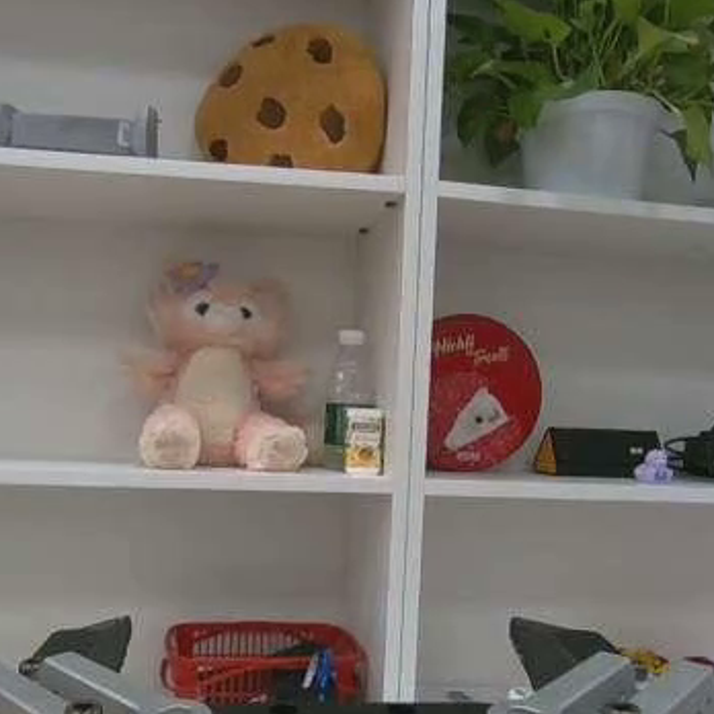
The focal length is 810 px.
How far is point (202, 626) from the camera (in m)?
1.135
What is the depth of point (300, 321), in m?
1.151
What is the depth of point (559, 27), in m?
0.905
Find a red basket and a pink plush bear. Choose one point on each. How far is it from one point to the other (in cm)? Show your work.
Red basket: at (218, 663), depth ≈ 97.1 cm
Pink plush bear: at (218, 329), depth ≈ 102.7 cm
Difference across the image ≈ 41.3 cm
Depth difference = 102.7 - 97.1 = 5.6 cm
Total distance = √(difference across the image² + depth difference²) = √(41.3² + 5.6²) = 41.7 cm
